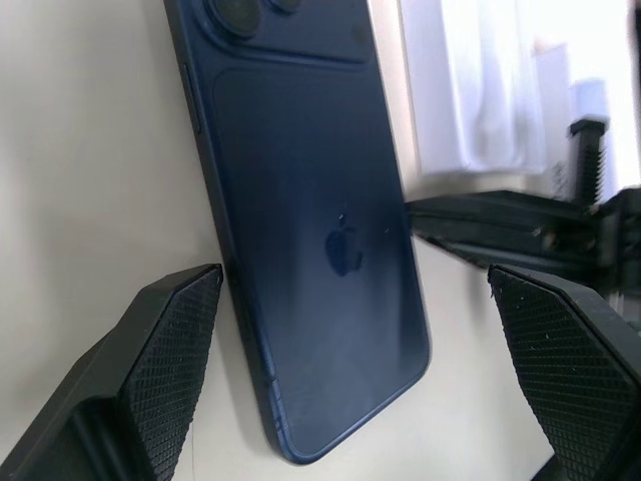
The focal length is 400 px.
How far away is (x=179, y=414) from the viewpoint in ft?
0.242

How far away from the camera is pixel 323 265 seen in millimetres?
115

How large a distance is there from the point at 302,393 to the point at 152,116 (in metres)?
0.080

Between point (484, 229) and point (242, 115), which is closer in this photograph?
point (242, 115)

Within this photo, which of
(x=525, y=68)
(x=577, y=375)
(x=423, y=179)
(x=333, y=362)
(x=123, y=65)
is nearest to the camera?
(x=577, y=375)

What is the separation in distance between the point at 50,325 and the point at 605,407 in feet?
0.333

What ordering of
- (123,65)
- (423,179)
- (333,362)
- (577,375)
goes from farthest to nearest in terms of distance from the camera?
(423,179)
(333,362)
(123,65)
(577,375)

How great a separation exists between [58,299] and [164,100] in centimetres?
5.0

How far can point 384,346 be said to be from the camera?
5.23 inches

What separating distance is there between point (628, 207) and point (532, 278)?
9.3 cm

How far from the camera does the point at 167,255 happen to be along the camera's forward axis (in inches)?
3.68

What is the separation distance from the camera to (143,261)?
0.296ft

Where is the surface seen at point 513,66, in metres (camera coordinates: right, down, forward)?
(0.109, -0.099, 0.219)

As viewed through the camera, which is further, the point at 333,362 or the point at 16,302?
the point at 333,362

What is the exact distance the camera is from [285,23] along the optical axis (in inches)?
4.27

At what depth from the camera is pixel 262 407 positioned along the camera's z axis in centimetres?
10.3

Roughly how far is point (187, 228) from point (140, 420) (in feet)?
0.156

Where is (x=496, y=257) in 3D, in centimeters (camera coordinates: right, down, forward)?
(6.6, 0.5, 14.6)

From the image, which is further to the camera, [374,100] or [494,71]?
[494,71]

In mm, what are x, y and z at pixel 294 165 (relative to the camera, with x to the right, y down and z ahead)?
(-7, -21, 110)

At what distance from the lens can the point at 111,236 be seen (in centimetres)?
8.7

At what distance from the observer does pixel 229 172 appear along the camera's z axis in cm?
9.7
